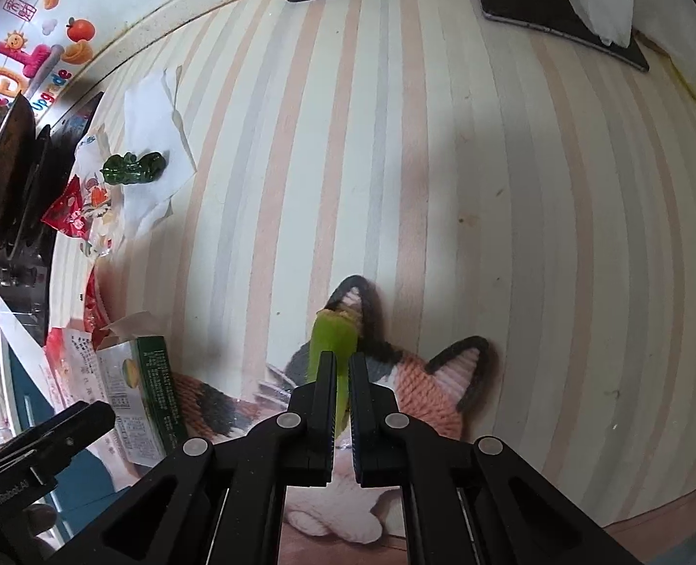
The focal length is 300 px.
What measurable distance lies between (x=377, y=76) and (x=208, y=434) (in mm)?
259

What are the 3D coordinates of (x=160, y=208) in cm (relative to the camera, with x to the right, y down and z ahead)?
(-14.5, -5.8, 19.6)

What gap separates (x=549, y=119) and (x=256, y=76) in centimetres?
20.8

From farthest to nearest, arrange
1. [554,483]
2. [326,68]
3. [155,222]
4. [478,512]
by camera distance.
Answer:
[155,222], [326,68], [554,483], [478,512]

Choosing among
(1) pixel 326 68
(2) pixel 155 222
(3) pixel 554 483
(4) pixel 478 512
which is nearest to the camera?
(4) pixel 478 512

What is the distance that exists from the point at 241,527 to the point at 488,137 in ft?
0.61

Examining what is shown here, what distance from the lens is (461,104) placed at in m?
0.14

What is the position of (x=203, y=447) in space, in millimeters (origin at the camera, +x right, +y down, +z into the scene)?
(-39, 46, 67)

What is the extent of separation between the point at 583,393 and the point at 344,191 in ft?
0.56

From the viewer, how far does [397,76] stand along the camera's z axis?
15.5cm

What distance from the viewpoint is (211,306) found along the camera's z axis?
0.569ft

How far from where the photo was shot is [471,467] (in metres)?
0.06

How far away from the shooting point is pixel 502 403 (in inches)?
5.01

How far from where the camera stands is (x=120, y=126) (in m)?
0.24

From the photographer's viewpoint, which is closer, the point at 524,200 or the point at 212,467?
the point at 212,467

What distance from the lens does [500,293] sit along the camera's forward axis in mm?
133

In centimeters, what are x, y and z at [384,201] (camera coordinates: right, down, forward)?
(1.9, -4.2, 15.1)

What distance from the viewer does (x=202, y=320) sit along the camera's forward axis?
0.17 metres

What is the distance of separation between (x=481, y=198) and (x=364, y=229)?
63 mm

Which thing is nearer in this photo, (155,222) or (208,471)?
(208,471)

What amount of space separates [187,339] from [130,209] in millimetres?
132

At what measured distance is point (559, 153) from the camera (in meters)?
0.12

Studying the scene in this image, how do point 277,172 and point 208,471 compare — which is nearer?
point 208,471
